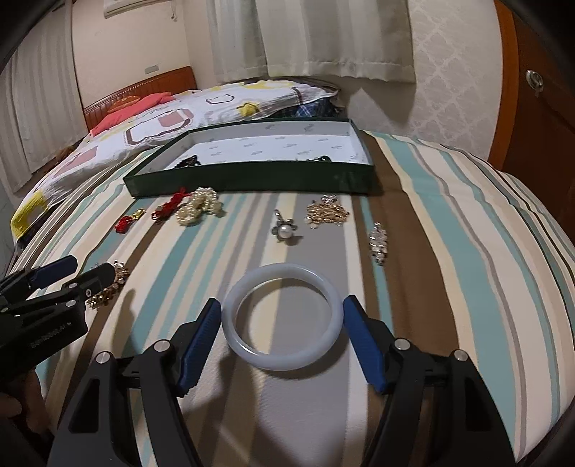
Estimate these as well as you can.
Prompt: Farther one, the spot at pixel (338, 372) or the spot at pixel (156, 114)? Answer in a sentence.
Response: It's the spot at pixel (156, 114).

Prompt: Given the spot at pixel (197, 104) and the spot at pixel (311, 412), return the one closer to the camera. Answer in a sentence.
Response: The spot at pixel (311, 412) sits closer.

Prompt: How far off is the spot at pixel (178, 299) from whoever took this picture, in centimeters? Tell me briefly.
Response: Looks like 14.6 cm.

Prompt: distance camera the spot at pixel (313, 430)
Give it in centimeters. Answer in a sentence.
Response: It's about 8.0 cm away.

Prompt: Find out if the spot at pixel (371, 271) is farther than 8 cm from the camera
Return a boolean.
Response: True

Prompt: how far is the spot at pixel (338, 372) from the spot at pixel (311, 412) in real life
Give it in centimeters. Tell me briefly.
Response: Around 2.7 cm.

